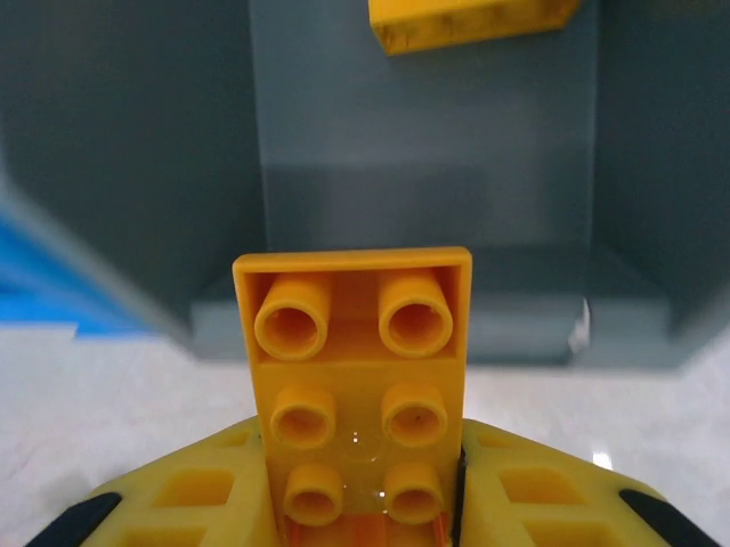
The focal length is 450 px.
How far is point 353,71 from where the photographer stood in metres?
0.173

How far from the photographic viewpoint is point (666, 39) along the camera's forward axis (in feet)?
0.366

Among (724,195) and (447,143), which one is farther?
(447,143)

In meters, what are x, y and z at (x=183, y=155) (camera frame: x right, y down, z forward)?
(-0.051, -0.035, 0.129)

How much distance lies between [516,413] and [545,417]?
12 millimetres

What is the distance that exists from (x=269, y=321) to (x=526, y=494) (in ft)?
0.158

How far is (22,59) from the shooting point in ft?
0.266

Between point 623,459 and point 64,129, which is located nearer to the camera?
point 64,129

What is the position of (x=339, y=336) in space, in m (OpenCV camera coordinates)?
(-0.003, 0.009, 0.068)

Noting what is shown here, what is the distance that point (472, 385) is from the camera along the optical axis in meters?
0.187

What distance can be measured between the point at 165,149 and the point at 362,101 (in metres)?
0.082

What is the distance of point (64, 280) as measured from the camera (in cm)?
10.4

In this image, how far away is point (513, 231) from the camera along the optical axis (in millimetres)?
172

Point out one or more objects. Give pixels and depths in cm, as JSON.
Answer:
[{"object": "dark grey bin", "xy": [422, 171], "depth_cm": 17.5}, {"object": "yellow-orange brick", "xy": [356, 375], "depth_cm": 6.5}]

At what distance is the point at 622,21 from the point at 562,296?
0.090 m

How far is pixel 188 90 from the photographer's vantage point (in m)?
0.132

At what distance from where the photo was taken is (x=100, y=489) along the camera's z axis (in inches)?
2.55

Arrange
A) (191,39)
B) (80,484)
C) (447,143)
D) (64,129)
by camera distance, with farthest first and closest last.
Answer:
1. (80,484)
2. (447,143)
3. (191,39)
4. (64,129)
